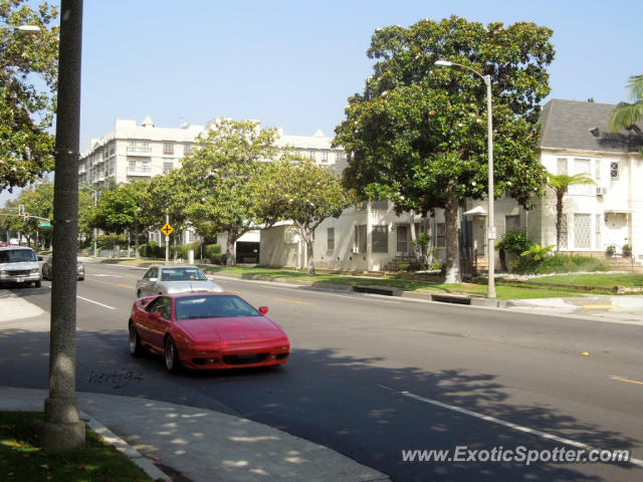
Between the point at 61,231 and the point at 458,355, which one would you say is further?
the point at 458,355

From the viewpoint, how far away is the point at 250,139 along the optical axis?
51250 mm

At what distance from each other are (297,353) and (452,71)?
17902 mm

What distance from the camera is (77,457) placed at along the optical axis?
207 inches

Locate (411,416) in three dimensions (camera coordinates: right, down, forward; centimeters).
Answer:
(102, 199, 716)

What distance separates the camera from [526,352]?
11758 mm

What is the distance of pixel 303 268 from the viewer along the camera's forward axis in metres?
49.3

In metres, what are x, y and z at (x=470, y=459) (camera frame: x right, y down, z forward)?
(1.36, 1.99, 5.74)

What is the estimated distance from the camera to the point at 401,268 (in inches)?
1501

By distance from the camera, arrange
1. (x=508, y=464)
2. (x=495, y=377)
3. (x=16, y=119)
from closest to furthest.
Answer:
(x=508, y=464)
(x=495, y=377)
(x=16, y=119)

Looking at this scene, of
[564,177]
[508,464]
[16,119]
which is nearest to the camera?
[508,464]

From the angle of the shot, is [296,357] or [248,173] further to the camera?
[248,173]

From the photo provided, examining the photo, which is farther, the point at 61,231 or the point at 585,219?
the point at 585,219

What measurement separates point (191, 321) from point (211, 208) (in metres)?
37.3

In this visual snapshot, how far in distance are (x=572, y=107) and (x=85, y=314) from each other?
2908cm

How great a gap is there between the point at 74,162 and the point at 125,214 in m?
62.4

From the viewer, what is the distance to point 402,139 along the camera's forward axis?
25594mm

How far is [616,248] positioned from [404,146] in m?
14.5

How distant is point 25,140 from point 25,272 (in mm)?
9421

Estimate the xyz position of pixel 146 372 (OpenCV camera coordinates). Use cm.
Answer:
(-283, 212, 1018)

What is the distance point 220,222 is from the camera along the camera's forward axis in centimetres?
4847

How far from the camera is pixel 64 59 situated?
5.80 m

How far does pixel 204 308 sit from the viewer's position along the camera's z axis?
10.7 meters
